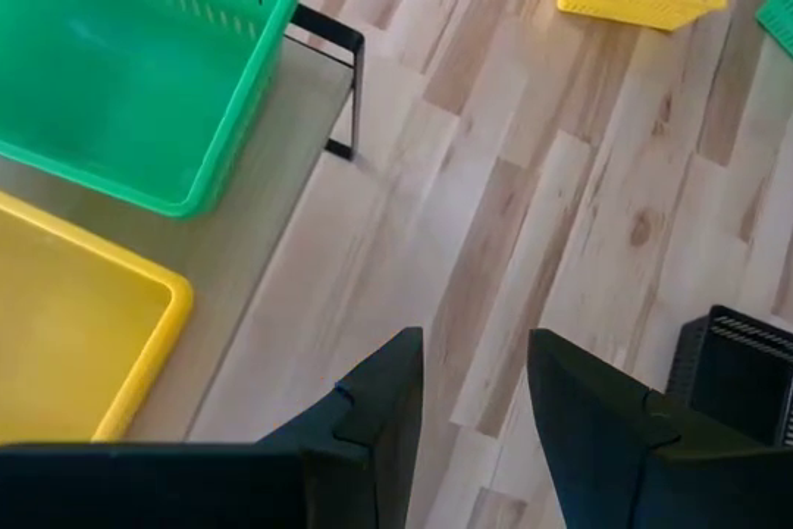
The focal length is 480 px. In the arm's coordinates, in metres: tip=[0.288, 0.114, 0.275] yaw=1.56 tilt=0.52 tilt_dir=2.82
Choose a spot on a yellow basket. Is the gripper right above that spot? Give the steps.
Yellow basket: at (77, 307)
Going straight down, the gripper lands at: (395, 343)
Gap right in the image ~ -0.163 m
Gap up in the image ~ 0.018 m
Image right, in the arm's axes = (cos(yaw), sin(yaw)) = (cos(1.56), sin(1.56)) = (0.011, 1.000)
Image up, in the arm's axes = (-sin(yaw), cos(yaw)) = (-1.000, 0.011)
Move = gap right * image right + gap up * image up = -0.163 * (0.011, 1.000) + 0.018 * (-1.000, 0.011) = (-0.020, -0.163) m
Target = tip + move = (0.288, 0.114) + (-0.020, -0.163) = (0.268, -0.049) m
Length of the move = sqrt((-0.020)**2 + (-0.163)**2) = 0.164 m
Lined up (within 0.02 m)? 0.164 >= 0.02, so no
